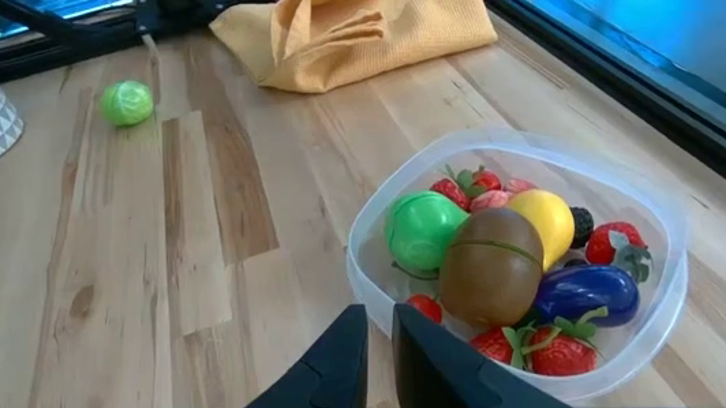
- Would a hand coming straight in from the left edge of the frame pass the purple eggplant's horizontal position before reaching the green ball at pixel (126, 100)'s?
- no
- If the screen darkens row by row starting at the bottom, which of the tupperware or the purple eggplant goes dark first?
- the purple eggplant
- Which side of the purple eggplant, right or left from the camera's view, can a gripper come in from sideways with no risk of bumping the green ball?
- right
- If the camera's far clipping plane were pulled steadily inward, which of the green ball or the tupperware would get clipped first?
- the green ball
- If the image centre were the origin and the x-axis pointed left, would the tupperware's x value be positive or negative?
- negative
